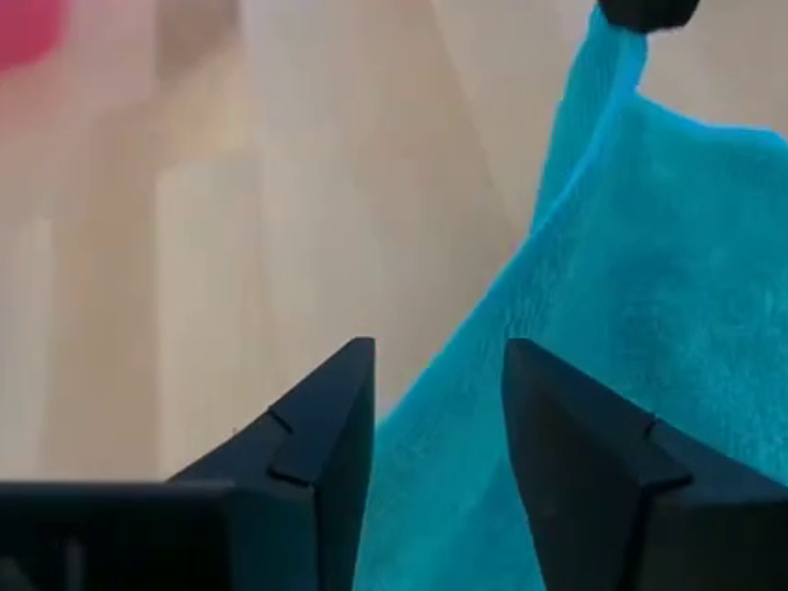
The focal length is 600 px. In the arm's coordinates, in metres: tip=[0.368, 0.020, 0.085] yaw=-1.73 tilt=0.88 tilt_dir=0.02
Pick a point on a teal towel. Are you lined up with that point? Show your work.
Teal towel: pixel (696, 277)
Going straight down, the gripper lands at: (484, 458)
Gap right in the image: about 0.073 m
Gap up in the image: about 0.056 m
Image right, in the arm's axes = (cos(yaw), sin(yaw)) = (cos(-1.73), sin(-1.73)) = (-0.159, -0.987)
Image up, in the arm's axes = (-sin(yaw), cos(yaw)) = (0.987, -0.159)
Move = gap right * image right + gap up * image up = 0.073 * (-0.159, -0.987) + 0.056 * (0.987, -0.159) = (0.044, -0.081) m
Goal = tip + move = (0.368, 0.020) + (0.044, -0.081) = (0.412, -0.061) m
Distance to move = sqrt(0.044^2 + (-0.081)^2) = 0.092 m
Lined up (within 0.02 m)? 0.092 >= 0.02, so no
